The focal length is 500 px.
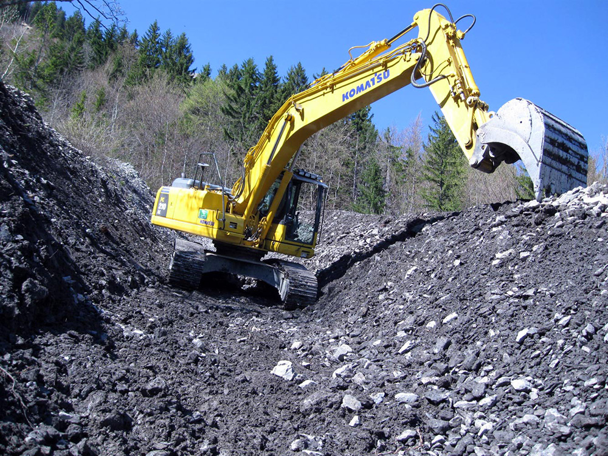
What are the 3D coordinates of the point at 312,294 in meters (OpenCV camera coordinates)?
(0.14, 1.15, 8.70)

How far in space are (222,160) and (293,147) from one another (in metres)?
25.1

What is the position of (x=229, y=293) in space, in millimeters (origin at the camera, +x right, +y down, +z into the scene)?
(-1408, 1235, 9531)

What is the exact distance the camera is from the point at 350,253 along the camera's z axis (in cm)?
1110

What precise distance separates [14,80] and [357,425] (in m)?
27.4

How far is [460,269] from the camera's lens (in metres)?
6.97

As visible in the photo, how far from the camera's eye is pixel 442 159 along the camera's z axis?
26.9m

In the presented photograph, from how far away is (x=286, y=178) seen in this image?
30.2ft

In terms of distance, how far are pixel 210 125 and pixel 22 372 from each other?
3396cm

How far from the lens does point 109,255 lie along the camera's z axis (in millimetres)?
7715

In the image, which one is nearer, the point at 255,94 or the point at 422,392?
the point at 422,392

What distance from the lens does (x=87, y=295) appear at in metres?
5.91

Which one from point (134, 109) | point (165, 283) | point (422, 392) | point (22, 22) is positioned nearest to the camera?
point (422, 392)

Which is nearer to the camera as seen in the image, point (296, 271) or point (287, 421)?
point (287, 421)

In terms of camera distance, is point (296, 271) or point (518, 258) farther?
point (296, 271)

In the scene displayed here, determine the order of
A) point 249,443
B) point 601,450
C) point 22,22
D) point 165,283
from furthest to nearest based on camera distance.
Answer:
point 22,22
point 165,283
point 249,443
point 601,450

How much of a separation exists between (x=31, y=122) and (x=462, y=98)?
8.38m

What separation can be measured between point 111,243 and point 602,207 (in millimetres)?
7455

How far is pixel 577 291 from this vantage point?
16.3 feet

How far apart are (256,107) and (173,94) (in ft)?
31.8

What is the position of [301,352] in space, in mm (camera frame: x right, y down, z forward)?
(-27, 1556, 6312)

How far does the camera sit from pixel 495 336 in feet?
16.6

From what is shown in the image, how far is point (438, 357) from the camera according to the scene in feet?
17.2
